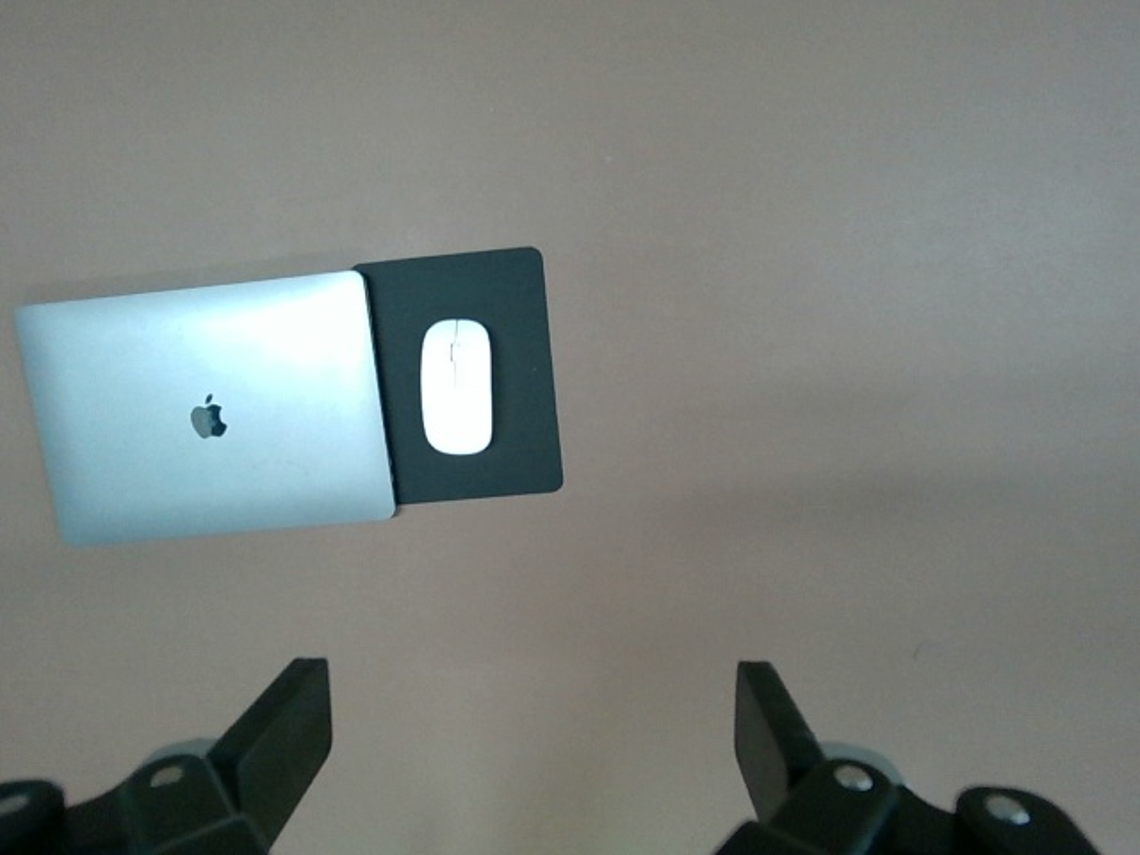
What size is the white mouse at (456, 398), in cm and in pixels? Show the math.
Actual span ≈ 11.3 cm
Endpoints: (454, 319), (458, 454)
Span in the image = √((458 - 454)² + (454 - 319)²) = 135 px
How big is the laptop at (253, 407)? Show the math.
Actual span ≈ 29.6 cm
Endpoints: (40, 430), (378, 394)
Span in the image = √((378 - 40)² + (430 - 394)²) = 340 px
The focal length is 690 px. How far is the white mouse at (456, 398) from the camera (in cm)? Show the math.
Distance from the camera = focal length × actual span / span in the image = 690 × 11.3 / 135 = 57.8 cm
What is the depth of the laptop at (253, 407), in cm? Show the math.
Distance from the camera = focal length × actual span / span in the image = 690 × 29.6 / 340 = 60.1 cm
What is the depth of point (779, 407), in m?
0.587
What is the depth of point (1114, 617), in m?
0.608
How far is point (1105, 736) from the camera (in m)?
0.624
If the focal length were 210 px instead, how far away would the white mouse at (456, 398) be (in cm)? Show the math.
Distance from the camera = focal length × actual span / span in the image = 210 × 11.3 / 135 = 17.6 cm
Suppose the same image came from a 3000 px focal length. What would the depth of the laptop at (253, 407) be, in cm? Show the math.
Distance from the camera = focal length × actual span / span in the image = 3000 × 29.6 / 340 = 261.2 cm
